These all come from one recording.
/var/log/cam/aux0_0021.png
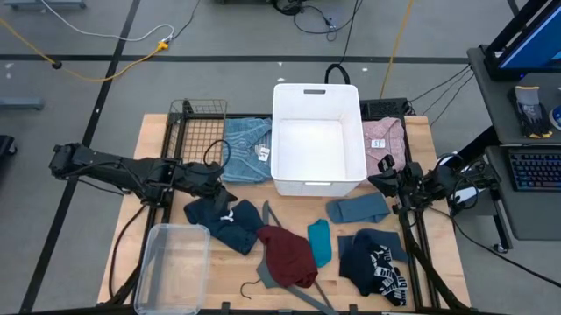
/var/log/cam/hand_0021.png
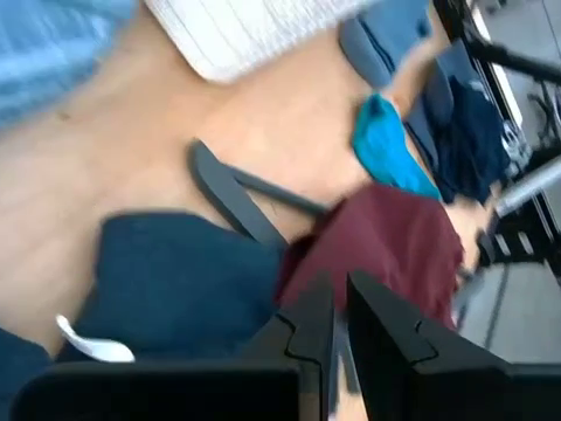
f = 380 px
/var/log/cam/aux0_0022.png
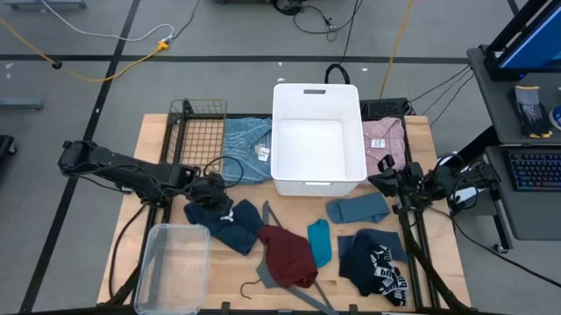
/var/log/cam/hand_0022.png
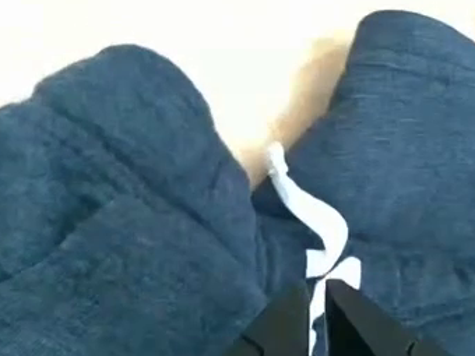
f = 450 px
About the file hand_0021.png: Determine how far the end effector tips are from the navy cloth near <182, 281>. Approximately 139 millimetres.
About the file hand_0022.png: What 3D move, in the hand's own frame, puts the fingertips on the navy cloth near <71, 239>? Left: 48 millimetres; up: 22 millimetres; back: 18 millimetres.
